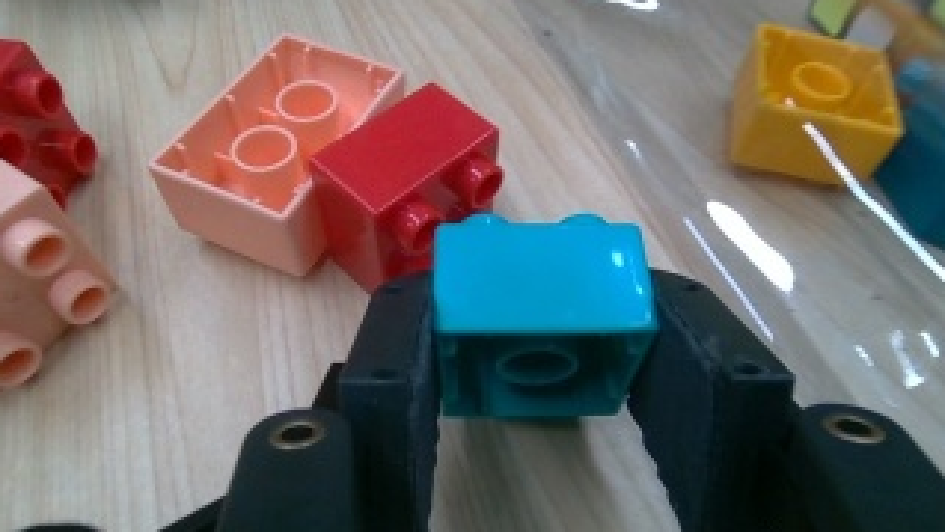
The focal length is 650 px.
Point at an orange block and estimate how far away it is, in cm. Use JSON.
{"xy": [815, 87], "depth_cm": 15.2}
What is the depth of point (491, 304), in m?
0.080
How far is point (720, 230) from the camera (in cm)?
15.1
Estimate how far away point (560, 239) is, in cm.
8.5
